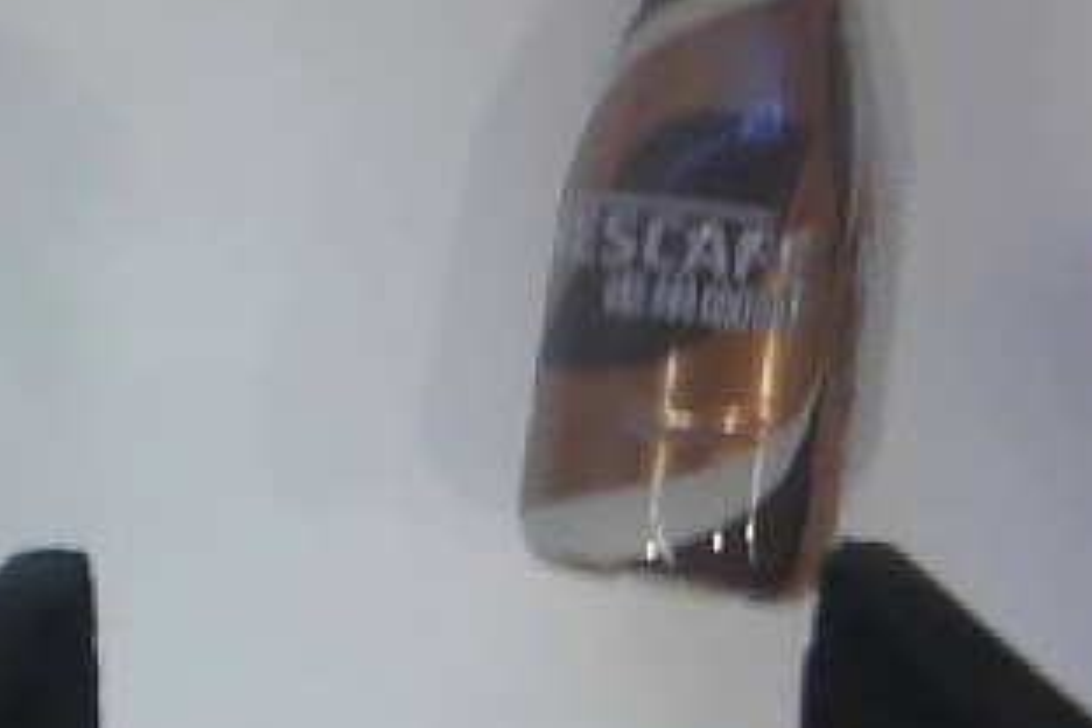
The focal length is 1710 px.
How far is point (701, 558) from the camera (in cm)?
29.1
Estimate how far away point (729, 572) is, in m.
0.29
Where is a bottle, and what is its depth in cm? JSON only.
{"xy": [698, 358], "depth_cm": 29.4}
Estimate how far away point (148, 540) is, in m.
0.37
